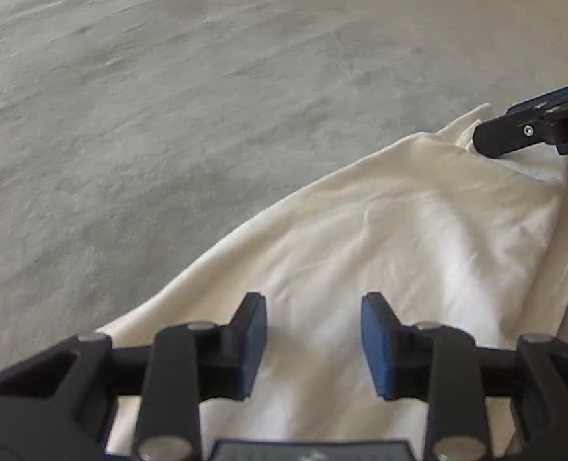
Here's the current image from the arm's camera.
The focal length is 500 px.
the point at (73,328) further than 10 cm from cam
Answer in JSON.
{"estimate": true}

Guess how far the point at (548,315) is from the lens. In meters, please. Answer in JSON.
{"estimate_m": 0.18}

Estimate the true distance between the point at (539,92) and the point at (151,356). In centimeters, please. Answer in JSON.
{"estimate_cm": 33}

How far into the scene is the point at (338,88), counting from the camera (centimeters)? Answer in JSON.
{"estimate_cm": 29}

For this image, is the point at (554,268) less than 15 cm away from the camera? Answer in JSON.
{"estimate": false}

